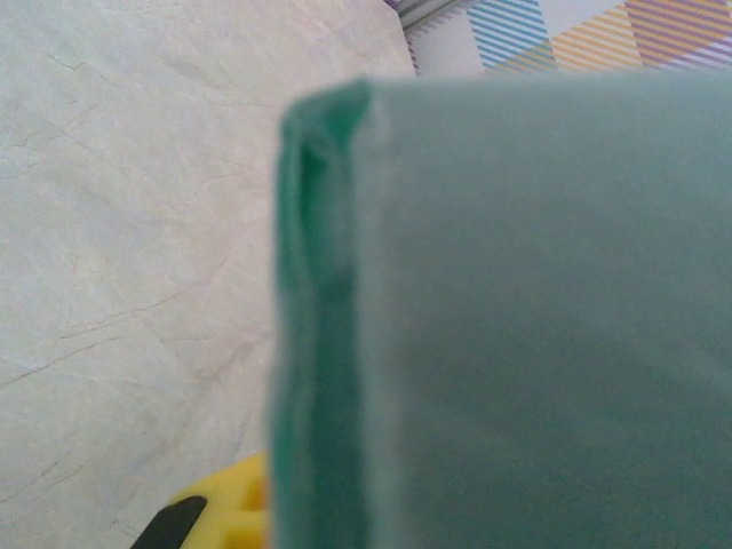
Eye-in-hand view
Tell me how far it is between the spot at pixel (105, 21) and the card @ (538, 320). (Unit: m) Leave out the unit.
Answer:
0.229
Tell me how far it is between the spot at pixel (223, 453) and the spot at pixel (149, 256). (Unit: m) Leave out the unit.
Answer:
0.094
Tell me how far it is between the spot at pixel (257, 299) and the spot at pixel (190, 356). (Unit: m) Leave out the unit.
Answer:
0.054
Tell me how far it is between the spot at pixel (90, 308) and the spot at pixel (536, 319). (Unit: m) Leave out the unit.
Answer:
0.157
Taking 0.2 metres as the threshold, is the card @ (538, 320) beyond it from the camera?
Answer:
no
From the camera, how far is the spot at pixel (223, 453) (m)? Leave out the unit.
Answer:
0.202
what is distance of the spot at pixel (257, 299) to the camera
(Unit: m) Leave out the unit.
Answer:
0.245
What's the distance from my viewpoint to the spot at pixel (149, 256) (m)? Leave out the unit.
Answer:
0.195
